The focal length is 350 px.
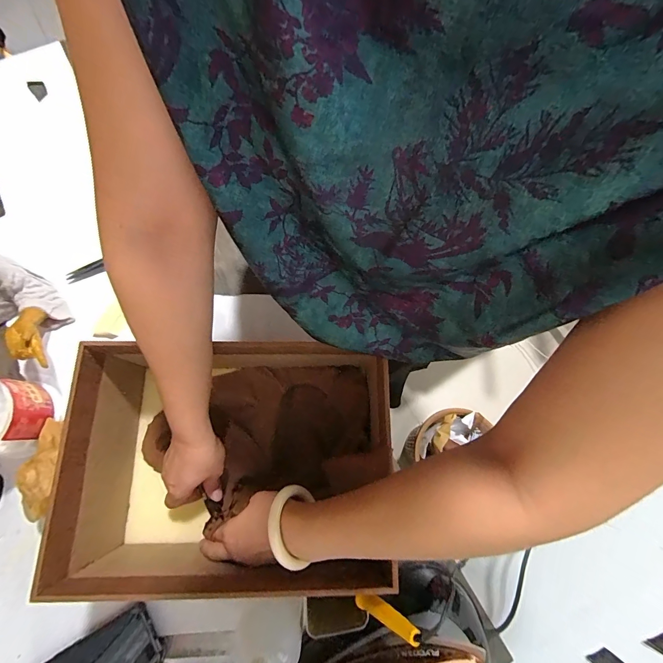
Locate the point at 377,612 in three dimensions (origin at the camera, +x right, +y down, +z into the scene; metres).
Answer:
(0.047, 0.290, 0.357)

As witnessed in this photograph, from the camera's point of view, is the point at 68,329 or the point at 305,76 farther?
the point at 68,329

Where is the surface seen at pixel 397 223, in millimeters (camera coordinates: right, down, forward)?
(38, -62, 199)

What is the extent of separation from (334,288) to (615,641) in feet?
1.923

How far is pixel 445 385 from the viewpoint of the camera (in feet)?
4.636

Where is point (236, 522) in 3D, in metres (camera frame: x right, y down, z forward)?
(-0.105, 0.212, 0.383)

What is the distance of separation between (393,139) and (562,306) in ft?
0.407

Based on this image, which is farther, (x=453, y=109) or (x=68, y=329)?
(x=68, y=329)

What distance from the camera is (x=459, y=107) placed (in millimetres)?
154

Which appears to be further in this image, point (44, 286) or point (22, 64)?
point (22, 64)

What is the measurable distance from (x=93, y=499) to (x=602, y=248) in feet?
1.737

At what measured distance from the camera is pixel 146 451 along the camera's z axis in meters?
0.495

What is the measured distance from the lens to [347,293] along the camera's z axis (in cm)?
34.3

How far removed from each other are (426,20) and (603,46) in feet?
0.195

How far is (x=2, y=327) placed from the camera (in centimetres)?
59.9

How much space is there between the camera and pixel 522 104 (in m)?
0.142

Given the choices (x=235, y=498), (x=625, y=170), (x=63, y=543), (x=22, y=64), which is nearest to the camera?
(x=625, y=170)

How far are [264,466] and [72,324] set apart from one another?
409 mm

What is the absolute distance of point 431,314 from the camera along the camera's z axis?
0.281m

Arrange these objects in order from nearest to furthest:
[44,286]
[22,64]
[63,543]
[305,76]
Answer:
[305,76] < [63,543] < [44,286] < [22,64]

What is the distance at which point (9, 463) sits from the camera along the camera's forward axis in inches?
20.60

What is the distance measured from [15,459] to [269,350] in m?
0.445

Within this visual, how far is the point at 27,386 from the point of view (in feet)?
1.649
